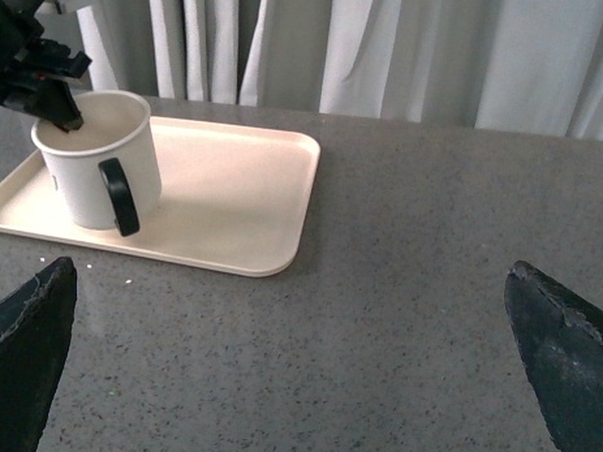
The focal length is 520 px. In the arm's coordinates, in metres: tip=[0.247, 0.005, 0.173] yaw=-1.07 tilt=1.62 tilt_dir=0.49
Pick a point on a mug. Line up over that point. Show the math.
Mug: pixel (102, 166)
Spot straight below the gripper: below the image
Gap right in the image ≈ -0.124 m
Gap up in the image ≈ 0.278 m
Image right, in the arm's axes = (cos(yaw), sin(yaw)) = (cos(-1.07), sin(-1.07)) = (0.480, -0.877)
Image up, in the arm's axes = (-sin(yaw), cos(yaw)) = (0.877, 0.480)
Move = gap right × image right + gap up × image up = -0.124 × (0.480, -0.877) + 0.278 × (0.877, 0.480) = (0.184, 0.242) m
Goal = tip + move = (0.247, 0.005) + (0.184, 0.242) = (0.431, 0.247) m
Distance to move = √(0.184² + 0.242²) = 0.304 m
Lined up already (within 0.02 m)? 0.304 ≥ 0.02, so no
